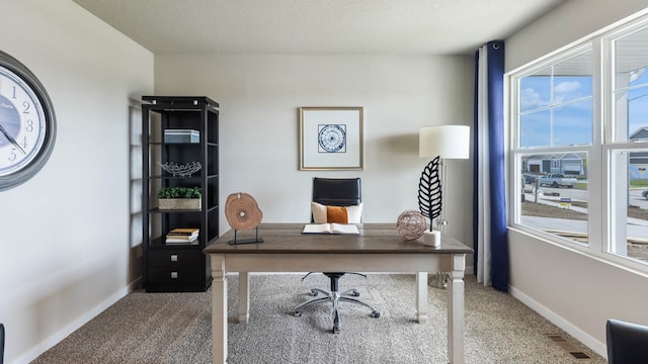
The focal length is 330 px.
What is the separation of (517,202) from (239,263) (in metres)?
2.75

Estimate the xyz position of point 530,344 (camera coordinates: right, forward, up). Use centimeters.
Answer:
(144, 231, -114)

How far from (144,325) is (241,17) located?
2616mm

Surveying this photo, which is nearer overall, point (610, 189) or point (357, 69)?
point (610, 189)

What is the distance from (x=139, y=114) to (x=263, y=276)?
2187 millimetres

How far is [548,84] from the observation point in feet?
9.39

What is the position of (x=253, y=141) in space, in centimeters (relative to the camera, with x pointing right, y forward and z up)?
(-81, 379, 47)

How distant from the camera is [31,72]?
2139 mm

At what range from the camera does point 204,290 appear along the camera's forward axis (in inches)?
128

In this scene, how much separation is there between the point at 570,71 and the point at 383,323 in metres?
2.50

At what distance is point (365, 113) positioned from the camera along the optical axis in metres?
3.79

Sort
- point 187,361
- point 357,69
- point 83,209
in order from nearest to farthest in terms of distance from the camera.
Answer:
point 187,361
point 83,209
point 357,69

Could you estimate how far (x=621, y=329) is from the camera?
1.07 meters

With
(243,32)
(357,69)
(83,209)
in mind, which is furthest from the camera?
(357,69)

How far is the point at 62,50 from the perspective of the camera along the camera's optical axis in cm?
241

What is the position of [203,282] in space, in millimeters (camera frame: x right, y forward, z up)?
(-1188, 3246, -989)

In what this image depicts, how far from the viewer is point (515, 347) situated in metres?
2.27

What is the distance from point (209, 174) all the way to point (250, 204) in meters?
1.80

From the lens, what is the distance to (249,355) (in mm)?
2172

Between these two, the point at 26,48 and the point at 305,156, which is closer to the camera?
the point at 26,48

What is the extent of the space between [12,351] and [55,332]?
0.32 m

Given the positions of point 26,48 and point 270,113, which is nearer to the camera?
point 26,48

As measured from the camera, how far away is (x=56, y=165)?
2.35 meters
